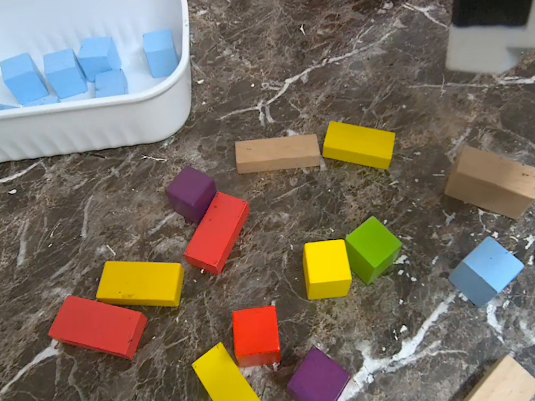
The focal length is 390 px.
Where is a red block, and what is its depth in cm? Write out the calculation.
Position in the image: (92, 324)
Opposite edges: (57, 316), (140, 337)
Size in pixels = sqrt((140 - 57)^2 + (337 - 316)^2) = 86 px
True size ≈ 6.3 cm
Depth = focal length * true size / size in pixels = 390 * 6.3 / 86 = 28.6 cm
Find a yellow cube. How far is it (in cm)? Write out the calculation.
Position in the image: (326, 255)
Opposite edges: (324, 241), (330, 297)
Size in pixels = sqrt((330 - 324)^2 + (297 - 241)^2) = 56 px
True size ≈ 3.9 cm
Depth = focal length * true size / size in pixels = 390 * 3.9 / 56 = 27.2 cm
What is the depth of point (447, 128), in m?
0.369
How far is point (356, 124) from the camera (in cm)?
37.6
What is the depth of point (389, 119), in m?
0.376
